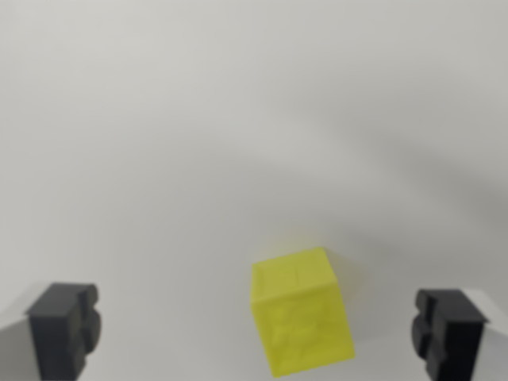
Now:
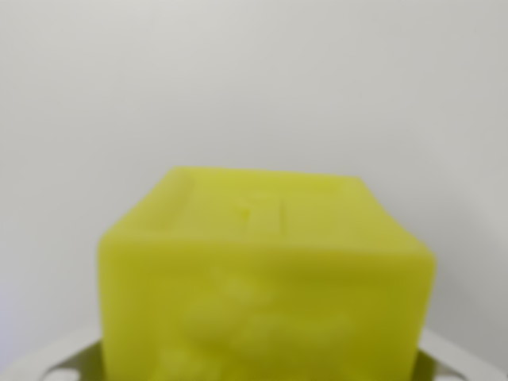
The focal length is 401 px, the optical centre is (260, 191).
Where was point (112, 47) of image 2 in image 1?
[103, 248]
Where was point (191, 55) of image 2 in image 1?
[193, 227]
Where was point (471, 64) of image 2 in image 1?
out of view
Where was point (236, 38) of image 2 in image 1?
[237, 193]
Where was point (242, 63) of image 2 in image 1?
[253, 216]
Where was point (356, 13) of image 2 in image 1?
[369, 119]
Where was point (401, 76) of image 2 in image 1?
[447, 169]
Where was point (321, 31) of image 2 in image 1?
[333, 152]
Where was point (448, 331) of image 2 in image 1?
out of view
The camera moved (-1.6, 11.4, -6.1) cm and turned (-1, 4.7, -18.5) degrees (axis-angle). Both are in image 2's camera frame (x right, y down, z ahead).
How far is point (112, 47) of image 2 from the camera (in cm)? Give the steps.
In image 1: (103, 248)
Lens distortion: small
Corrected for the turn = (103, 248) rotated by (1, -4.7, 18.5) degrees = (55, 183)
Disparity in y = 183 - 47 = 136 px
Pixels from centre = 183 - 191 = -8 px
Depth = (focal length * move down - pixels from centre * move ahead) / disparity = (401 * 11.4 - (-8) * (-6.1)) / 136 = (4571.4 - 48.8) / 136 = 4522.6 / 136 = 33.3 cm
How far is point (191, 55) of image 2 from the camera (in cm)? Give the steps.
In image 1: (193, 227)
Lens distortion: small
Corrected for the turn = (193, 227) rotated by (1, -4.7, 18.5) degrees = (152, 192)
Disparity in y = 192 - 55 = 137 px
Pixels from centre = 192 - 191 = 1 px
Depth = (focal length * move down - pixels from centre * move ahead) / disparity = (401 * 11.4 - 1 * (-6.1)) / 137 = (4571.4 - (-6.1)) / 137 = 4577.5 / 137 = 33.4 cm
